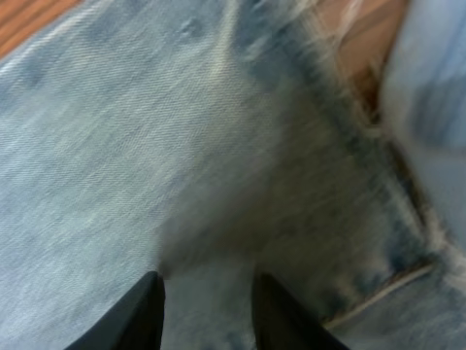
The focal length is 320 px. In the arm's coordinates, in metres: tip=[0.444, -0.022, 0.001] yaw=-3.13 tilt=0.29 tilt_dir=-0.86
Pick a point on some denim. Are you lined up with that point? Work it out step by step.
Denim: pixel (154, 146)
Where the gripper would land: (210, 278)
Error right in the image ~ -0.018 m
Error up in the image ~ 0.042 m
Image right, in the arm's axes = (cos(yaw), sin(yaw)) = (cos(-3.13), sin(-3.13)) = (-1.000, -0.012)
Image up, in the arm's axes = (-sin(yaw), cos(yaw)) = (0.012, -1.000)
Move = error right * image right + error up * image up = -0.018 * (-1.000, -0.012) + 0.042 * (0.012, -1.000) = (0.019, -0.042) m
Goal = tip + move = (0.444, -0.022) + (0.019, -0.042) = (0.463, -0.064) m
Distance to move = sqrt(0.019**2 + (-0.042)**2) = 0.046 m
Lined up (within 0.02 m)? 0.046 >= 0.02, so no
